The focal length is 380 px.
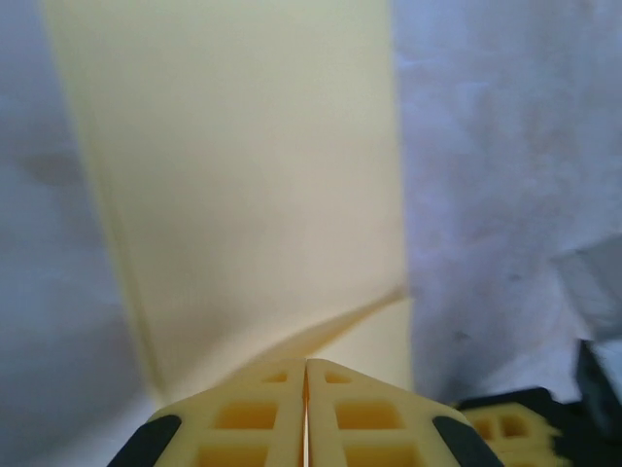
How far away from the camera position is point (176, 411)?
6.5 cm

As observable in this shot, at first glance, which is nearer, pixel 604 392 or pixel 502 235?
pixel 604 392

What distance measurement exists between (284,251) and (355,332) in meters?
0.04

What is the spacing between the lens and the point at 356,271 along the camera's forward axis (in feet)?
0.43

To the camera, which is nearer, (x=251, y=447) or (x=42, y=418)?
(x=251, y=447)

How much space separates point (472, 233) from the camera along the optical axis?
0.17m

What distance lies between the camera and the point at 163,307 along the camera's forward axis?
94 millimetres

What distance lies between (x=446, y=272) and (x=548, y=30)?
132 millimetres

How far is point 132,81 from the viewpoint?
0.270 feet

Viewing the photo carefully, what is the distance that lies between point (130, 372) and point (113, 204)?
4.0 centimetres

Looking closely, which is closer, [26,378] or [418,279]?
[26,378]

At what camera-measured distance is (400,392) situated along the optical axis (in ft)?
0.24

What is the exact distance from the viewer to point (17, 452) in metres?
0.08

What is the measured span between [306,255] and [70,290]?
6.3 cm

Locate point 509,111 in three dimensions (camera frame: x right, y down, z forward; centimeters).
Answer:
(9.5, -5.8, 17.6)

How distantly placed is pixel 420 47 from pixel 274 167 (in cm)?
7.4

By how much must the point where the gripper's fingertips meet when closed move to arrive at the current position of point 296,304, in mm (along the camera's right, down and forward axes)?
(-3, -13, 25)

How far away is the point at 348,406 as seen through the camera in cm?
7.0

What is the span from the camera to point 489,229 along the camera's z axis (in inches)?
7.12

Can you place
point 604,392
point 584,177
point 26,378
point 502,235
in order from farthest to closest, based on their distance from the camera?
1. point 584,177
2. point 502,235
3. point 604,392
4. point 26,378

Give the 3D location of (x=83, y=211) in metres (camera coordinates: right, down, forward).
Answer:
(-0.047, -0.005, 0.081)

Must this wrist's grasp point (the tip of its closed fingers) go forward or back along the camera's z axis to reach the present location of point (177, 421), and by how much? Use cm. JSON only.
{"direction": "back", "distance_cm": 3.2}

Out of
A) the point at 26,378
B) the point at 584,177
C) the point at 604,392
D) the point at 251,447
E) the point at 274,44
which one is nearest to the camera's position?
the point at 251,447

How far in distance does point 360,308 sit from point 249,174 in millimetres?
64

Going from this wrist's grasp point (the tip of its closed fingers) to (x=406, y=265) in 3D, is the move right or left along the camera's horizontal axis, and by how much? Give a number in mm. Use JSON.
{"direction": "right", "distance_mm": 39}

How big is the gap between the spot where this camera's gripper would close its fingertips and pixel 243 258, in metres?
0.04

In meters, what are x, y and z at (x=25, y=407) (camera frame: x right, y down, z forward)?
(-0.059, 0.036, 0.080)
